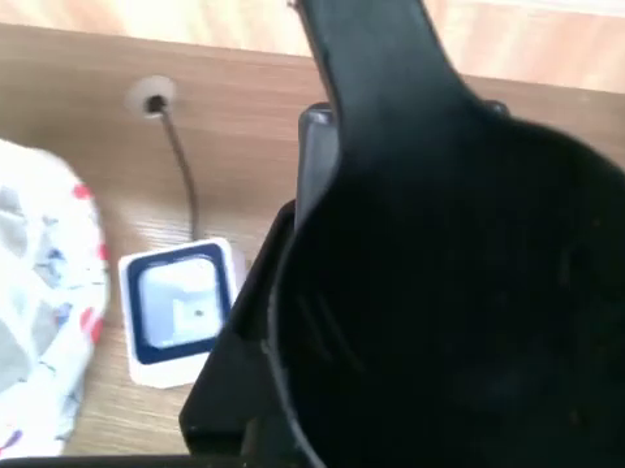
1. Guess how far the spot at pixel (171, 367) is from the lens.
33.7 centimeters
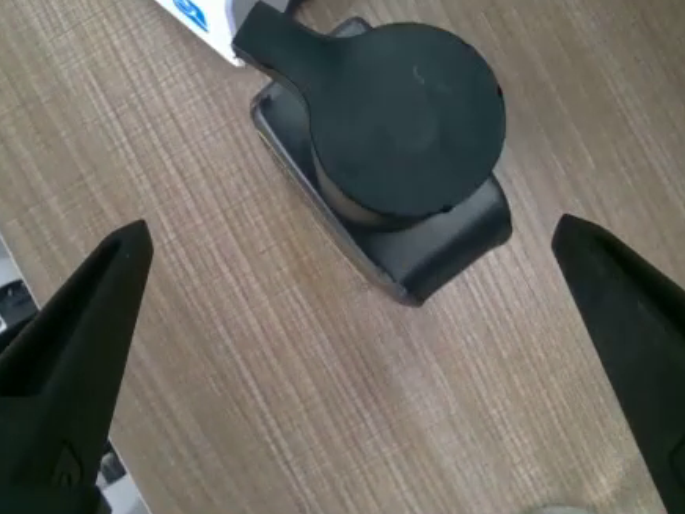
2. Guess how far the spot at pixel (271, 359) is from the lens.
20.7 centimeters
